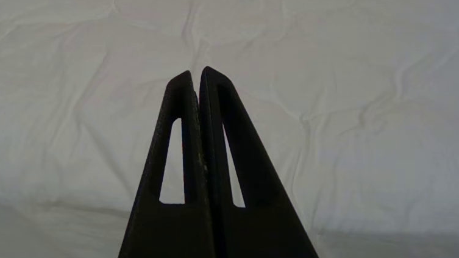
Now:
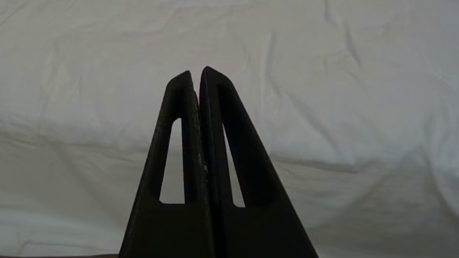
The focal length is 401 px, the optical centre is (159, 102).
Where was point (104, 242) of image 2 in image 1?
out of view
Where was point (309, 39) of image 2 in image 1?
[149, 61]
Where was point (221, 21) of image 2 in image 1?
[57, 41]
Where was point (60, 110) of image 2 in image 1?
out of view
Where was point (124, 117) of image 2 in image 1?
out of view
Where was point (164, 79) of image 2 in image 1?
out of view
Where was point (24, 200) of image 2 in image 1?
out of view
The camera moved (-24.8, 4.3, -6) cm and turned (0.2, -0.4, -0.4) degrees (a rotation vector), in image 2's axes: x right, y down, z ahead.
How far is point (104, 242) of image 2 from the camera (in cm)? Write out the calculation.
In image 1: out of view, so can't triangulate
Depth ≈ 61.8 cm
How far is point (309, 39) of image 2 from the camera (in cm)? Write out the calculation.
In image 1: (149, 61)
Lens distortion: small
Without the rotation = (149, 61) rotated by (-0.2, 0.4, 0.4) degrees = (152, 62)
Shift in x = 152 - 309 = -157 px
Pixels from centre = 152 - 159 = -7 px
Depth = (focal length × move right - pixels from centre × move ahead) / shift = (401 × (-24.8) - (-7) × (-6)) / (-157) = (-9944.8 - 42) / (-157) = -9986.8 / (-157) = 63.6 cm
